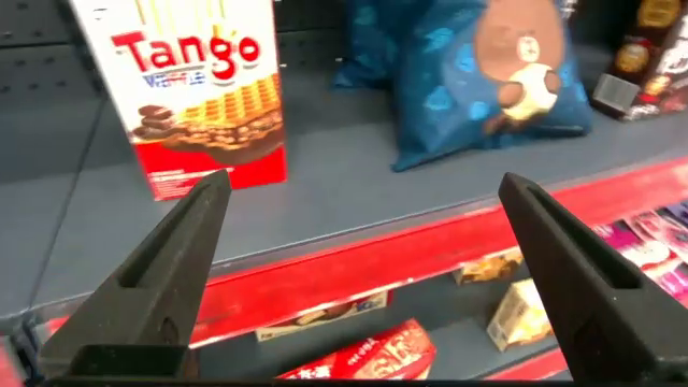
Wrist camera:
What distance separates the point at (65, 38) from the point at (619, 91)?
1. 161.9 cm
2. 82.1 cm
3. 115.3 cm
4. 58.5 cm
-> 4
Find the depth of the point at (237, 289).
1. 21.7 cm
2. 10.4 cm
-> 1
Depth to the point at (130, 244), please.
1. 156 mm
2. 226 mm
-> 2
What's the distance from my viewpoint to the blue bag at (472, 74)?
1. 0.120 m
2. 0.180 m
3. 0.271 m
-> 3
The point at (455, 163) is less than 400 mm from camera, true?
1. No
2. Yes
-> 2
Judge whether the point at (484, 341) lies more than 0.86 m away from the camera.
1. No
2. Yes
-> 1
